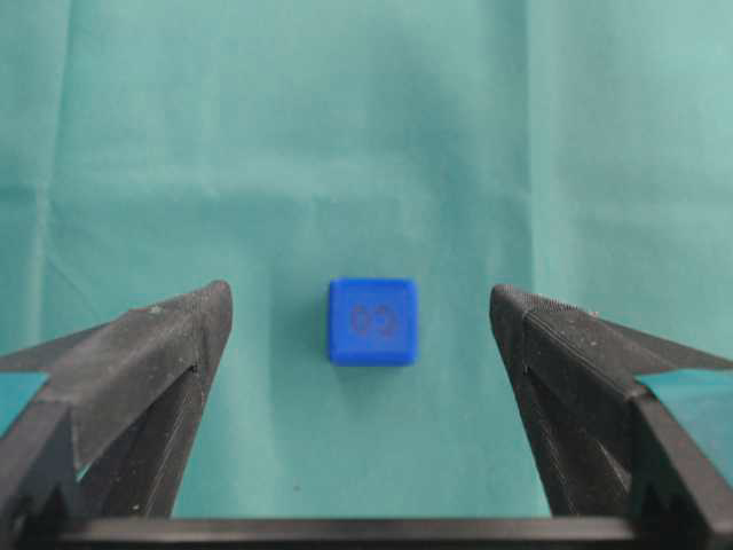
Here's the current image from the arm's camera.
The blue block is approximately 1.5 in in width.
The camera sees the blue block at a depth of 12.4 in.
